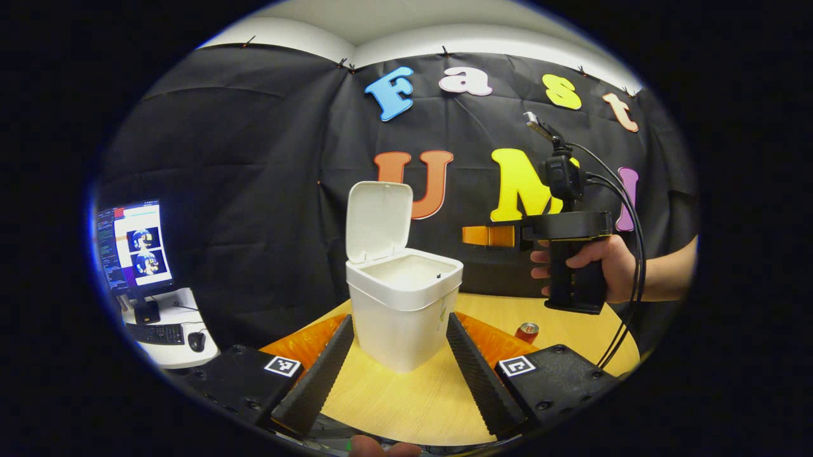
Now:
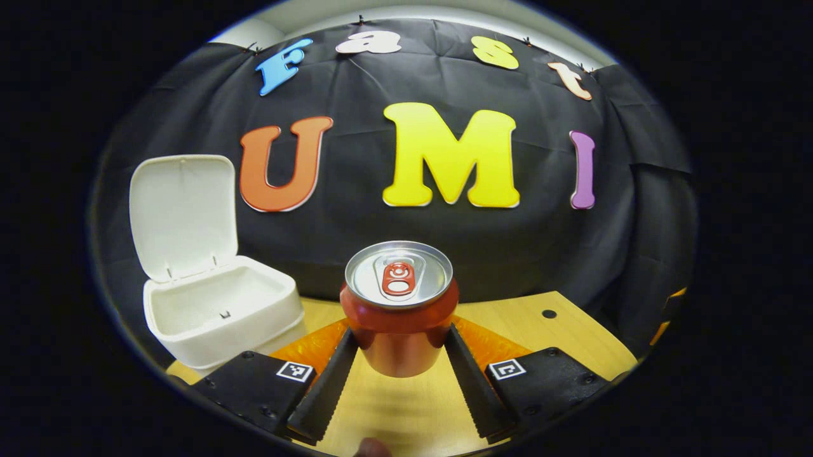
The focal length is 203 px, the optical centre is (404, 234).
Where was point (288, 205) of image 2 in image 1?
[421, 215]
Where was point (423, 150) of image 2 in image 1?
[518, 185]
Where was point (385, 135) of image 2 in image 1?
[493, 172]
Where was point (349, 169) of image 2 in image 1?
[468, 194]
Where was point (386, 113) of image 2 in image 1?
[493, 156]
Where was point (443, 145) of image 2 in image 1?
[531, 183]
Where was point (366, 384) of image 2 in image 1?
hidden
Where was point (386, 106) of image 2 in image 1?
[493, 151]
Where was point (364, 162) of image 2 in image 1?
[478, 190]
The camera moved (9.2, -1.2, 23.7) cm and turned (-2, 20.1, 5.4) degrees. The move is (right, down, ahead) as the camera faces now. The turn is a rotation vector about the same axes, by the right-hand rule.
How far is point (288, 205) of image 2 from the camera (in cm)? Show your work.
Same point in image 1: (421, 215)
Lens distortion: too large to triangulate
Estimated depth ≈ 45.4 cm
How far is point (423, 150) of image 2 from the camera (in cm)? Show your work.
Same point in image 1: (518, 185)
Lens distortion: too large to triangulate
Estimated depth ≈ 43.8 cm
